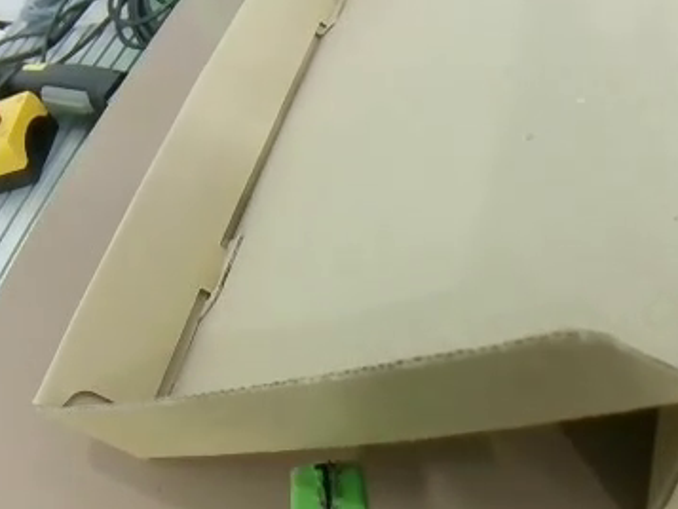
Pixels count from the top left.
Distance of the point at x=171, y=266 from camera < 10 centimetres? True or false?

false

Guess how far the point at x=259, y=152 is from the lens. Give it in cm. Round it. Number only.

28

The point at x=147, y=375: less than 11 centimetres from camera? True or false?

false

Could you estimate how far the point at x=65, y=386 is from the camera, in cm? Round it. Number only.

20

